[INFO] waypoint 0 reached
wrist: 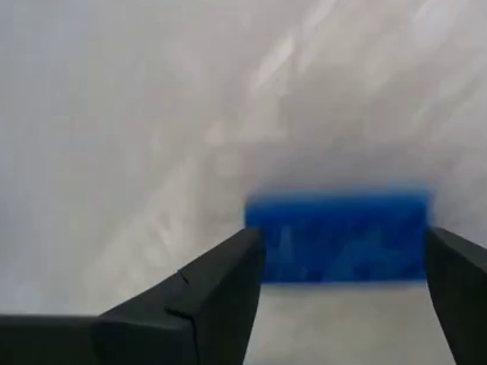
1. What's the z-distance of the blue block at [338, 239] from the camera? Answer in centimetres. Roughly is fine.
14 centimetres
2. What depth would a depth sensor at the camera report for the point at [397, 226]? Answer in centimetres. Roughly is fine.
13 centimetres
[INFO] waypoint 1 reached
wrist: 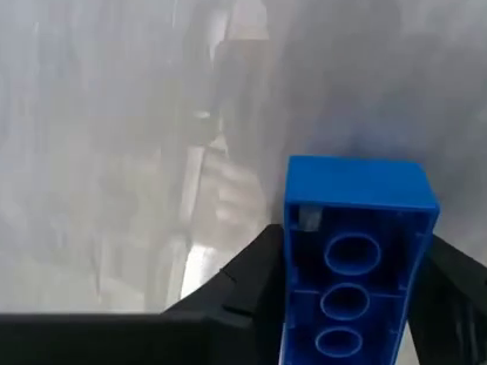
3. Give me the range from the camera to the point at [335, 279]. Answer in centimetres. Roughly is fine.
9 centimetres
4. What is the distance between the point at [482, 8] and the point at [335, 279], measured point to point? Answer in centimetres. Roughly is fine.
7 centimetres
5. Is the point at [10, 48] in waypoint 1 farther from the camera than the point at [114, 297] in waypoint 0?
No
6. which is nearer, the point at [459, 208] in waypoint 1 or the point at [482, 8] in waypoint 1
The point at [482, 8] in waypoint 1
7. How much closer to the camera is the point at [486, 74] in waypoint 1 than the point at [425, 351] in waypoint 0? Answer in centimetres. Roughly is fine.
7 centimetres
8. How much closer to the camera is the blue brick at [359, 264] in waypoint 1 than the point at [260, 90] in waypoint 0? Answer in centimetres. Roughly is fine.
6 centimetres
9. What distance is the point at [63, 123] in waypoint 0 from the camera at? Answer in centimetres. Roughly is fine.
16 centimetres
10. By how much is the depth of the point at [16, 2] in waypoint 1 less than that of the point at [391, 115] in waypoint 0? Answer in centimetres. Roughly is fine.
4 centimetres
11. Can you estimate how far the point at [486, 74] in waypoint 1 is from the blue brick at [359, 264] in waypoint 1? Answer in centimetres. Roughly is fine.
5 centimetres
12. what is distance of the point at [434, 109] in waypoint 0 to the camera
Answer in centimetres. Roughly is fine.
13 centimetres
